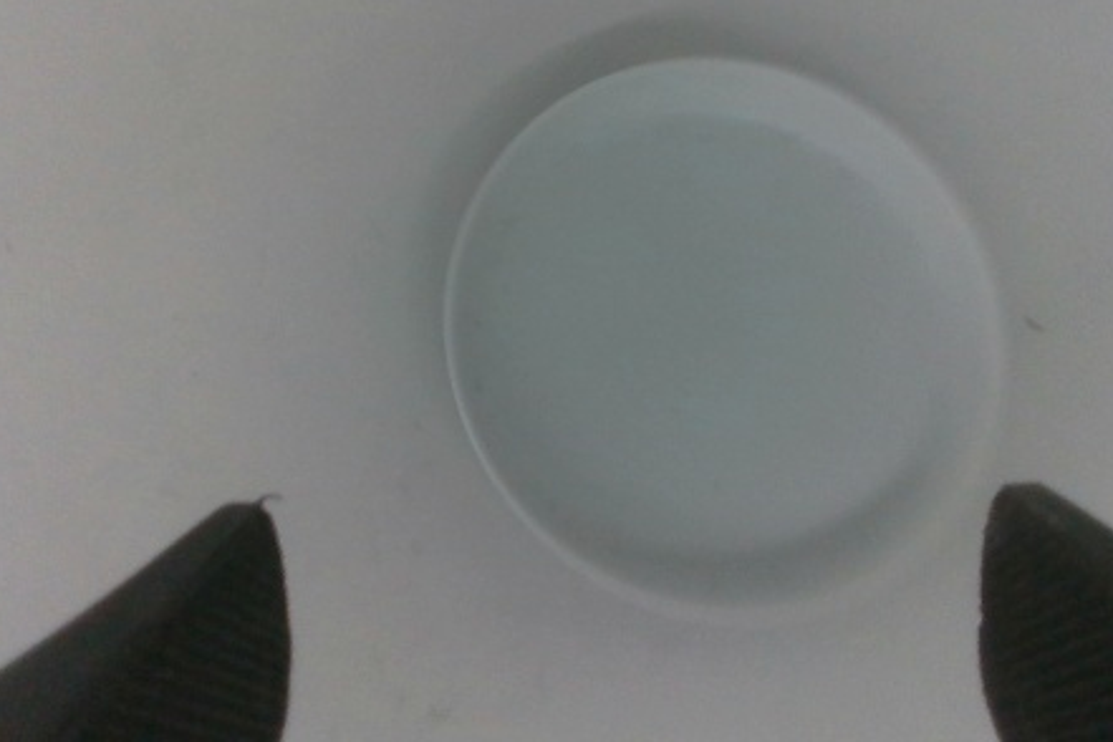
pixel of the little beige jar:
not in view
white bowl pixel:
(725, 326)
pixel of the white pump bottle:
not in the image
